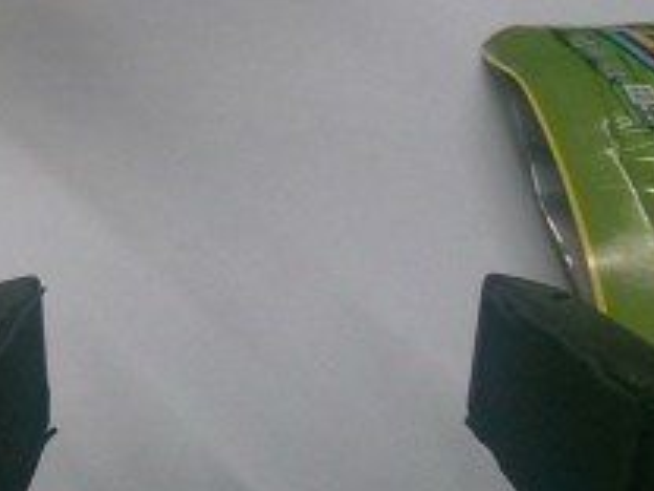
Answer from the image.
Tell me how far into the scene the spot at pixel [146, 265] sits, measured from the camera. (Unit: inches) 6.8 inches
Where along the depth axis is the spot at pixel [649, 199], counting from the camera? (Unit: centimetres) 17.9 centimetres
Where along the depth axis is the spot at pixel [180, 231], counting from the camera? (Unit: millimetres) 181 millimetres
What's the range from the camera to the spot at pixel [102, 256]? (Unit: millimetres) 172 millimetres
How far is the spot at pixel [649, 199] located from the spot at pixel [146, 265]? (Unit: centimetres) 12.3 centimetres
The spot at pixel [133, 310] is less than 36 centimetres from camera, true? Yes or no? yes
